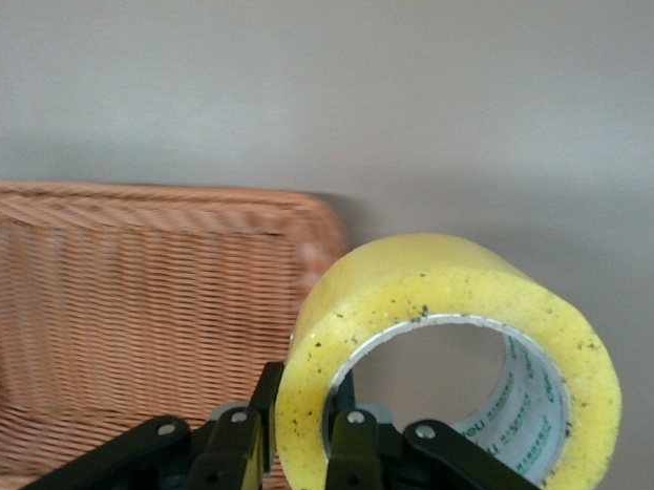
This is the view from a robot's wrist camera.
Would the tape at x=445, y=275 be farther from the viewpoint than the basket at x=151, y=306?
nope
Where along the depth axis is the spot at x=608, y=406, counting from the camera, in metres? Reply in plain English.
Measured from the camera, the spot at x=608, y=406 is 0.123m away.
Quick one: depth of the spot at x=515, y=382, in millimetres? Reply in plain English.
The spot at x=515, y=382 has a depth from the camera of 165mm.
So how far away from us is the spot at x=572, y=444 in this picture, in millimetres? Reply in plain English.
Relative to the camera, the spot at x=572, y=444 sits at a depth of 127mm.
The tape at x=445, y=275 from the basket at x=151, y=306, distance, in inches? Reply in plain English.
The vector from the tape at x=445, y=275 to the basket at x=151, y=306 has a length of 11.6in.
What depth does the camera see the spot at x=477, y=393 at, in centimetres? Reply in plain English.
The spot at x=477, y=393 sits 34.1cm from the camera.
